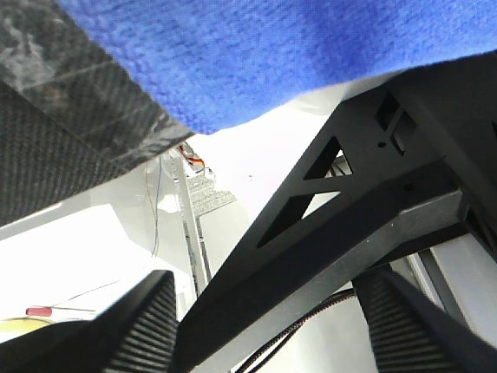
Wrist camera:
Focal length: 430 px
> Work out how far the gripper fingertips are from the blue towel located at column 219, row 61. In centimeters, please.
6.7 centimeters
